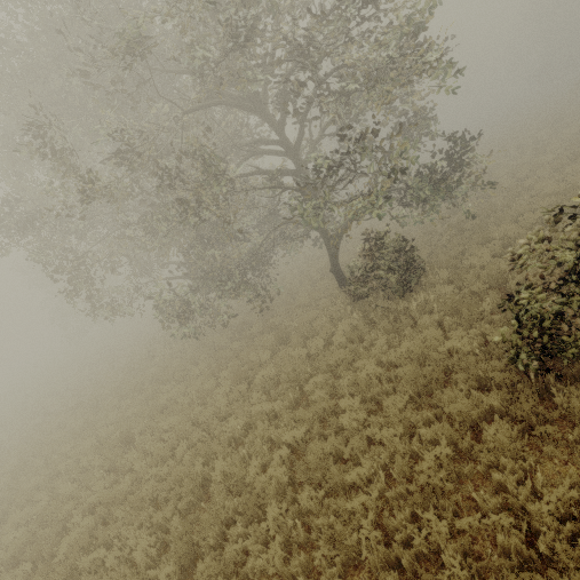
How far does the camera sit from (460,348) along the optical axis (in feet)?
27.8

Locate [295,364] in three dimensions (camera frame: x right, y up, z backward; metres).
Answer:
(0.14, -2.27, -10.92)

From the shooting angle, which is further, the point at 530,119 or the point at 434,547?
the point at 530,119

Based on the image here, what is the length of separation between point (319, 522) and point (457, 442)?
8.60ft

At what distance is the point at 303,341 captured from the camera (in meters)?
13.4

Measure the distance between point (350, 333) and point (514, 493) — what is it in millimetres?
6371

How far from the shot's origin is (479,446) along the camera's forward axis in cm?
594

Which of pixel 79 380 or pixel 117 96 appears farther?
pixel 79 380

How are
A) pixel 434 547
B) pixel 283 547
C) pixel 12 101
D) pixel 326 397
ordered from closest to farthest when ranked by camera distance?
1. pixel 434 547
2. pixel 283 547
3. pixel 326 397
4. pixel 12 101

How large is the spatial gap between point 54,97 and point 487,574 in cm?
1941

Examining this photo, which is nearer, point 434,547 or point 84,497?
point 434,547

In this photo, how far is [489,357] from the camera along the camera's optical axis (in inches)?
311

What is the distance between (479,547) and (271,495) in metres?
3.42

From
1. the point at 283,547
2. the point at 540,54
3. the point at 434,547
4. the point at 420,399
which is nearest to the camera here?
the point at 434,547

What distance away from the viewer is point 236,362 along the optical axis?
546 inches

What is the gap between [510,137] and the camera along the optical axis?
101ft

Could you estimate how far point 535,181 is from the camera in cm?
1656

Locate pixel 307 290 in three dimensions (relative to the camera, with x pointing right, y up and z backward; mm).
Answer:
(791, -66, -18482)

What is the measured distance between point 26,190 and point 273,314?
512 inches

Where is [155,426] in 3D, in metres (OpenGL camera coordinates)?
(-4.62, -4.66, -11.93)

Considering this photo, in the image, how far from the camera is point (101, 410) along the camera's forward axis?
16.3 meters
